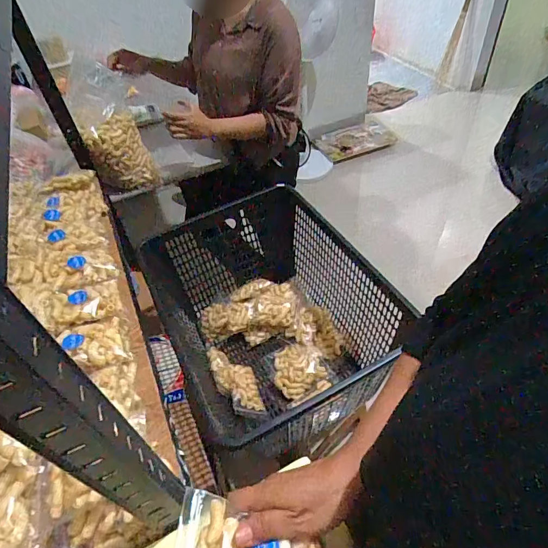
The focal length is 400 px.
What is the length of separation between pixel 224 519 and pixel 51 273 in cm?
48.0

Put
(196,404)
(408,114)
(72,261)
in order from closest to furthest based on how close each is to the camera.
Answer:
(72,261), (196,404), (408,114)

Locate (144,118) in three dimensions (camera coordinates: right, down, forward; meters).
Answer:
(-0.434, -0.524, 1.347)

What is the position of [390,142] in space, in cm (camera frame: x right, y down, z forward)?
(63.9, -72.3, 220.6)

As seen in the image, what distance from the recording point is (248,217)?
3.246 ft

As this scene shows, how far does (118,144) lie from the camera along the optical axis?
3.176 ft

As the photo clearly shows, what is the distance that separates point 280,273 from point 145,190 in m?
0.428

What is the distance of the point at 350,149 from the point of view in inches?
85.03

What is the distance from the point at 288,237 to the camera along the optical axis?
1.039m

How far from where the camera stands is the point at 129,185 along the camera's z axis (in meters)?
1.049

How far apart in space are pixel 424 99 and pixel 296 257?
2079 mm

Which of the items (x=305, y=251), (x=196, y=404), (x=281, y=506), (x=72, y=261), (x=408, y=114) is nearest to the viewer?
(x=281, y=506)

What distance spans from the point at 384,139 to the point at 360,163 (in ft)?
0.753

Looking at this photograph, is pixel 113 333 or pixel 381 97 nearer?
pixel 113 333

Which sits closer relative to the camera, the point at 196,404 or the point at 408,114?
the point at 196,404

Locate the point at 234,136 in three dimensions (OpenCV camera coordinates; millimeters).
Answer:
(-103, -355, 1033)

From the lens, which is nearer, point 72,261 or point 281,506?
point 281,506

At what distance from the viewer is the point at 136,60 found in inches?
43.20

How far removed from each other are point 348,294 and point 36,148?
2.908ft

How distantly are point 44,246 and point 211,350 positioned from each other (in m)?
0.435

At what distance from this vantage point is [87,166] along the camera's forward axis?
98.2 cm

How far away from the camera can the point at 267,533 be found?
0.341m

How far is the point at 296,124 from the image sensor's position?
1090 millimetres
